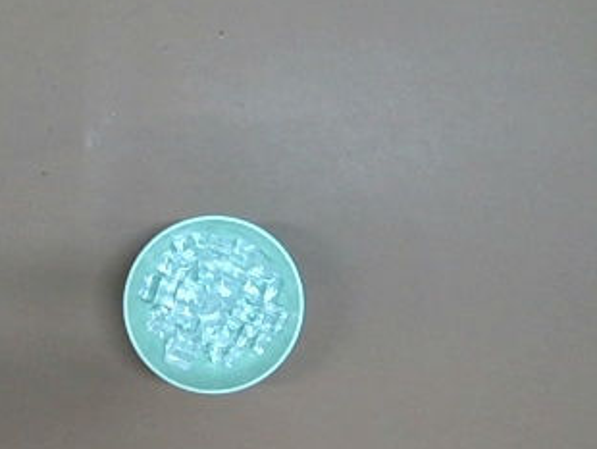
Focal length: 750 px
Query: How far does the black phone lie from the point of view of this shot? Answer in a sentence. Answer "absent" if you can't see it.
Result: absent
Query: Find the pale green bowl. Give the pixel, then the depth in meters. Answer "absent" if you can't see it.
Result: (x=137, y=313), 0.562 metres
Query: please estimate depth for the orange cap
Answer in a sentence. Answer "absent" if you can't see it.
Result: absent
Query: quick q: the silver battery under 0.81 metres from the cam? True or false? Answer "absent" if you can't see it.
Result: absent
